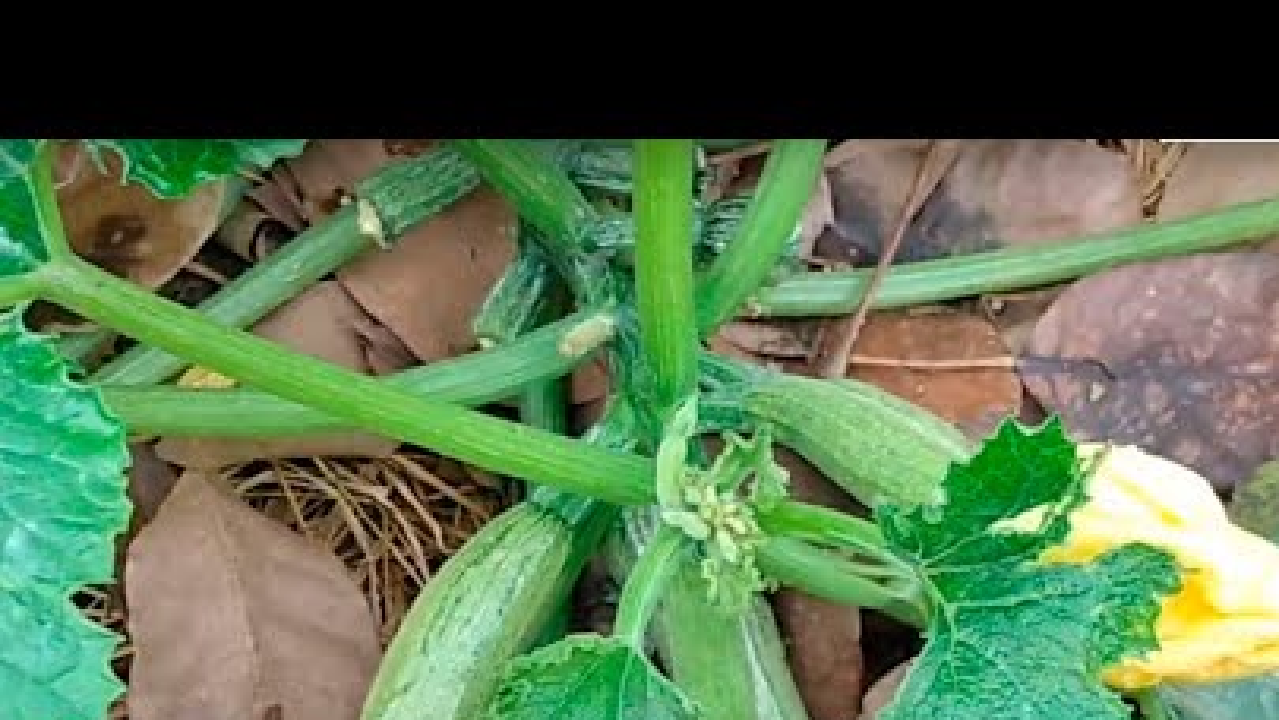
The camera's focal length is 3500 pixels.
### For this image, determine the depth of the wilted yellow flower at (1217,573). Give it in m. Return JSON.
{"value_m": 0.986}

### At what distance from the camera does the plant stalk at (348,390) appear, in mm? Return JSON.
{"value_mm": 1050}

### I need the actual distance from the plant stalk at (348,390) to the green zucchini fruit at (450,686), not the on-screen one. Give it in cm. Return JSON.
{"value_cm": 12.5}

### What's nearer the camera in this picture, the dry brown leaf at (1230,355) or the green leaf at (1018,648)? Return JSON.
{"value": "green leaf"}

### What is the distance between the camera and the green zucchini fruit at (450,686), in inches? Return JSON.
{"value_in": 44.5}

